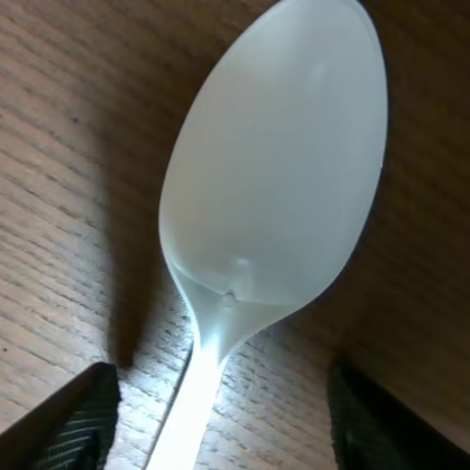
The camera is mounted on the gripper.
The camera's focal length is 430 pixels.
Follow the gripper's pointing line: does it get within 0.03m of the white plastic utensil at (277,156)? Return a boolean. false
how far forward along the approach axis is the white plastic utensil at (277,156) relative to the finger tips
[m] 0.006
